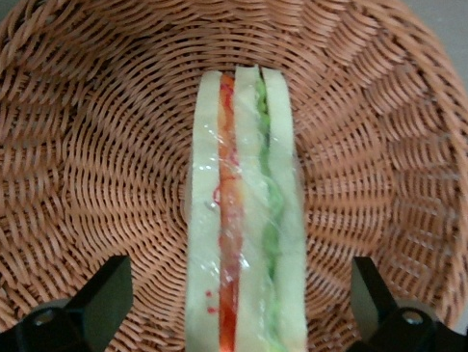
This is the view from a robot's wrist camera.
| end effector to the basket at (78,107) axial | 82 millimeters |
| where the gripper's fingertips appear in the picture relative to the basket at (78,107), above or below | below |
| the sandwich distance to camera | 151 millimeters |
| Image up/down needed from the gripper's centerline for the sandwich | up |
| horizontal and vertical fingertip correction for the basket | left 109 millimeters and up 61 millimeters |
